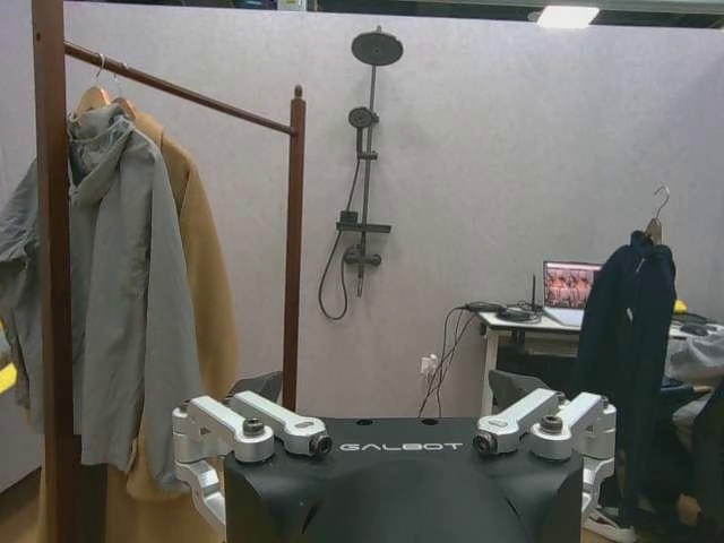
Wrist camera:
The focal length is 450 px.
How far off is the spot at pixel (190, 234) from whoever took this picture? Approximately 0.86 m.
Please tell me the depth of the spot at pixel (233, 69) as seen from the camera. Approximately 2.31 m.
what depth is the spot at pixel (474, 404) at Approximately 2.42 m.
Distance of the spot at pixel (334, 98) from the lens? Approximately 2.31 m.
Estimate how far the spot at pixel (17, 519) lies from the spot at pixel (190, 234) in the physical scene. Approximately 1.53 m.
Which is the more faraway one, the spot at pixel (684, 252) or the spot at pixel (17, 519)? The spot at pixel (684, 252).
how far away is the spot at pixel (474, 404) from the spot at pixel (684, 252) Approximately 1.36 m.
